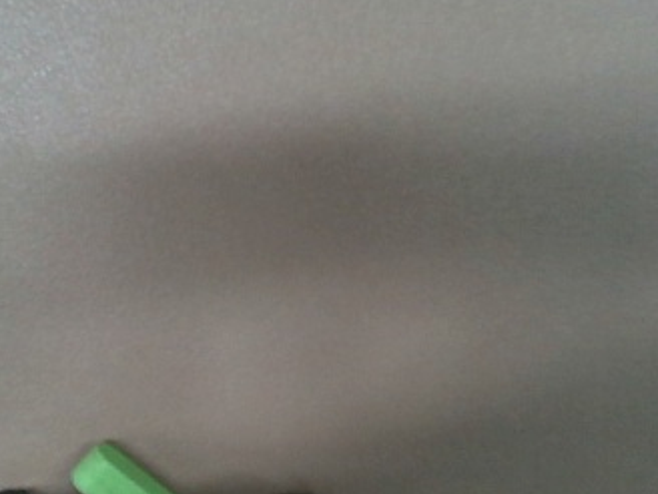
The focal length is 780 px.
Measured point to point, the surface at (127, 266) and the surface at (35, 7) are 0.05 m apart.
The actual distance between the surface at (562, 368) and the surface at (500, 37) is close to 0.06 m.
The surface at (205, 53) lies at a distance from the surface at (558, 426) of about 0.10 m.
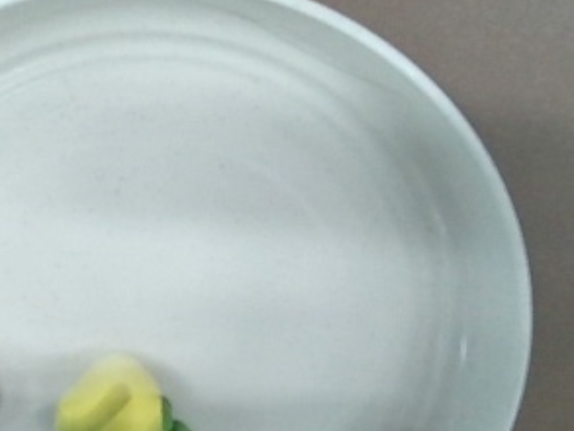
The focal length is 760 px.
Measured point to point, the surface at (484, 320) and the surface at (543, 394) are 0.05 m apart.
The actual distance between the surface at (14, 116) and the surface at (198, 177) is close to 0.05 m.
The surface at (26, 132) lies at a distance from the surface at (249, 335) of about 0.08 m.
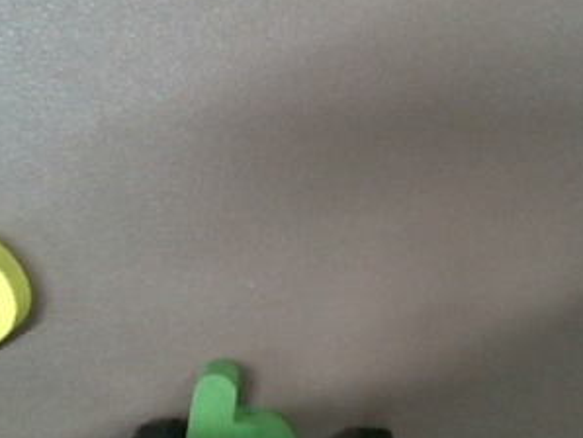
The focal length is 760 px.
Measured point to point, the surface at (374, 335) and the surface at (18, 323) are 0.07 m apart.
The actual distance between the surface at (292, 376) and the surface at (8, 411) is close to 0.06 m.
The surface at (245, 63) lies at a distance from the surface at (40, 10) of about 0.04 m.
